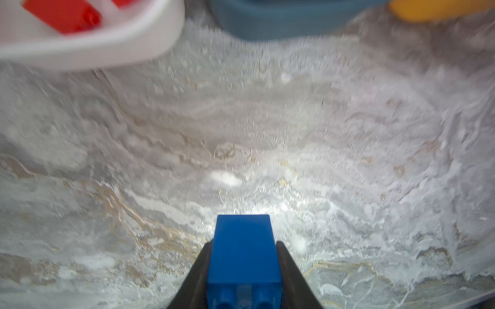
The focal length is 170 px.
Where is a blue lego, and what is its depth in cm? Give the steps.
Location: (245, 277)
Edges: (209, 261), (278, 261)
Size in the image = 278 - 209 = 69 px
True size ≈ 3.1 cm
Depth = focal length * true size / size in the image = 170 * 3.1 / 69 = 7.6 cm
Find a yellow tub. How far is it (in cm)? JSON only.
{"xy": [415, 11], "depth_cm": 16.1}
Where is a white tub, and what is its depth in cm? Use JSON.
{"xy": [140, 30], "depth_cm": 10.0}
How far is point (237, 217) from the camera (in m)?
0.103
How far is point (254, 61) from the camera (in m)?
0.171
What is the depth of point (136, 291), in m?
0.186
